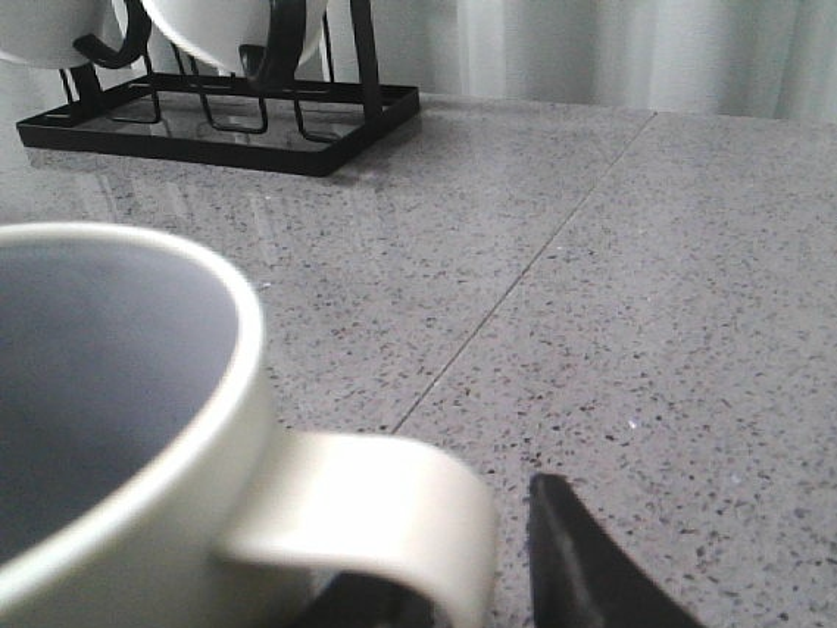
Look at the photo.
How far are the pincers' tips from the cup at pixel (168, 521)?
Around 6.4 centimeters to the cup at pixel (168, 521).
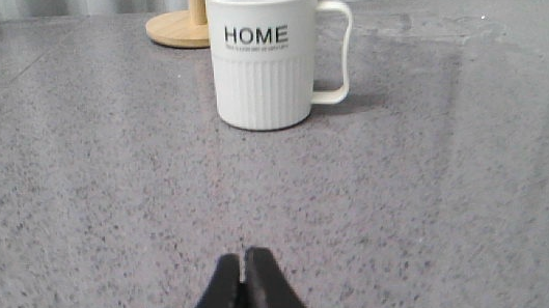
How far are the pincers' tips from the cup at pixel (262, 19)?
Around 26.2 centimeters to the cup at pixel (262, 19).
